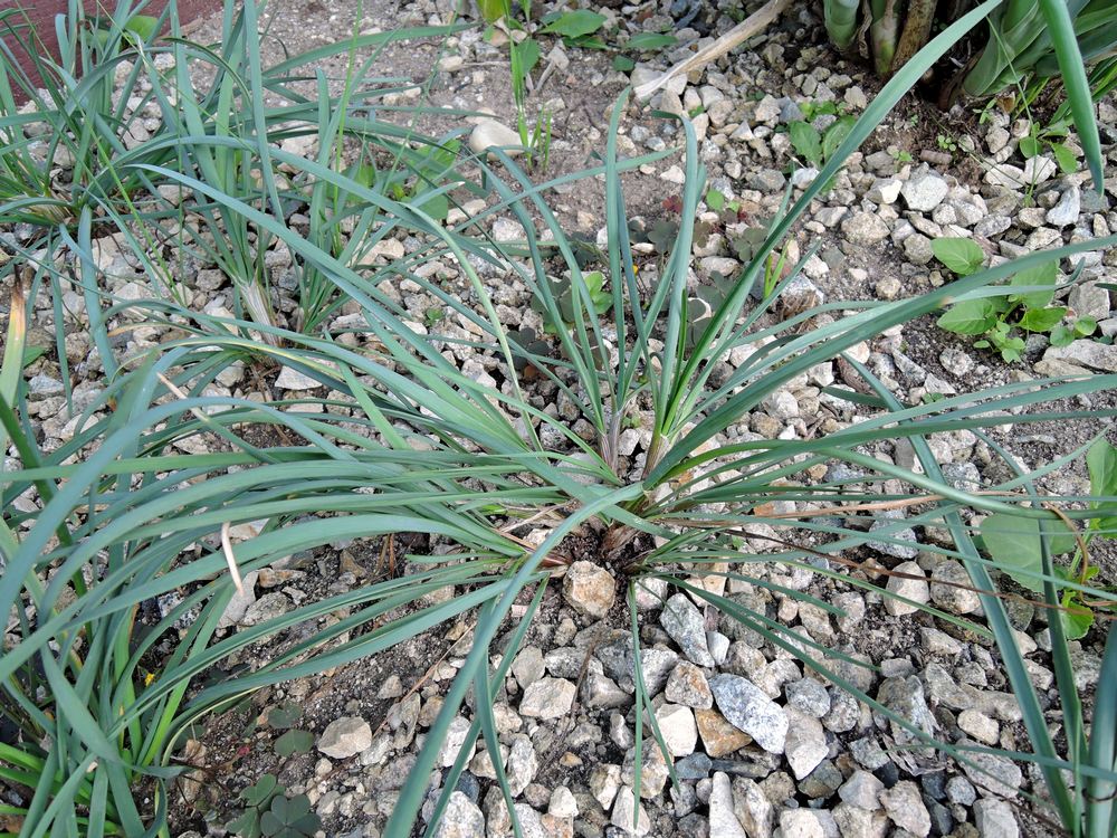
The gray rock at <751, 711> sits 44.0 cm from the camera.
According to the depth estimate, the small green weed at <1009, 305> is 57.0 cm from the camera.
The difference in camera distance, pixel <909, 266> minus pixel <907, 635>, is 14.3 cm.
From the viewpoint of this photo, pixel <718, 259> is 60.5 cm away.
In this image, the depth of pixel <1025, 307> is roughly 56.6 cm.
